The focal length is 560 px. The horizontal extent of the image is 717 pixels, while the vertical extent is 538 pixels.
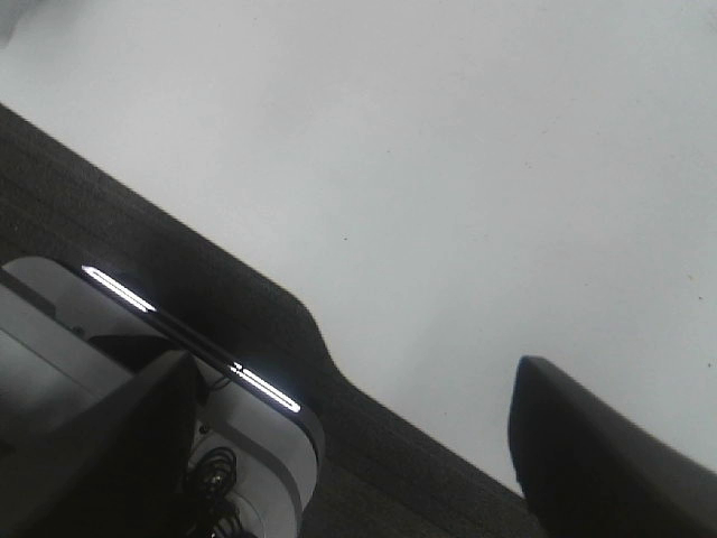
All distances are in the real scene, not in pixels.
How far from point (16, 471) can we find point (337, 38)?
32.1cm

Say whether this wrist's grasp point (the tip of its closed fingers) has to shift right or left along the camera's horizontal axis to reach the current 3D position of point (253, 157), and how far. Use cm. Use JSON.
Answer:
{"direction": "left", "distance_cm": 6.4}

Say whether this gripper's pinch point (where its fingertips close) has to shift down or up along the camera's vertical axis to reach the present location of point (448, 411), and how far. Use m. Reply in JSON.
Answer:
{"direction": "down", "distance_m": 0.063}

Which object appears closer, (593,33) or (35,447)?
(35,447)

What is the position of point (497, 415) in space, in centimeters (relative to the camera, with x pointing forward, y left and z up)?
(32.3, -8.0, -9.6)

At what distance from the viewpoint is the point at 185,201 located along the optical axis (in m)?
0.342

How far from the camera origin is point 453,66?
344 millimetres

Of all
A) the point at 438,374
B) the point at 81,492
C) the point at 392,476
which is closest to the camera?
the point at 81,492

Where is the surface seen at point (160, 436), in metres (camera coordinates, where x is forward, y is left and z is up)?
(0.096, 0.034, -0.032)

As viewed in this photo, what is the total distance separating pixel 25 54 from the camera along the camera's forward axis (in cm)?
35.5

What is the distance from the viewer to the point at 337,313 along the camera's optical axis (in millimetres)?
332

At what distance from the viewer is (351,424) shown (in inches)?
45.79

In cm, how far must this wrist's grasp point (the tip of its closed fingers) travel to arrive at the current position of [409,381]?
21.3

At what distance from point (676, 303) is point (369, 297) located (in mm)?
177

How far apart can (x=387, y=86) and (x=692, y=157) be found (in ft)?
0.608

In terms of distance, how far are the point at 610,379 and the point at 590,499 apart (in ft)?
0.846

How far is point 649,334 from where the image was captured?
324 mm

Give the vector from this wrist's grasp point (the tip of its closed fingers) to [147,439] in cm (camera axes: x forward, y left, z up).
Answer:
(-3.0, 3.4, 0.1)

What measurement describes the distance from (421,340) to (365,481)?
3.065 ft

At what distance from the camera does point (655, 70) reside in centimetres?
33.9

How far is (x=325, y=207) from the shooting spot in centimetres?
33.9

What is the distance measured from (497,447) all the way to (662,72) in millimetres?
243

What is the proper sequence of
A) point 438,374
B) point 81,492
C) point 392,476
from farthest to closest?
point 392,476 → point 438,374 → point 81,492

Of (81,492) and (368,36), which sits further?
(368,36)

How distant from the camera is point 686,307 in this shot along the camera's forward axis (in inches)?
12.79

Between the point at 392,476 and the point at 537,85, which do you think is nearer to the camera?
the point at 537,85

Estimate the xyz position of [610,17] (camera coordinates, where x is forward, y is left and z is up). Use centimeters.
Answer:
(34.3, -15.3, 14.0)
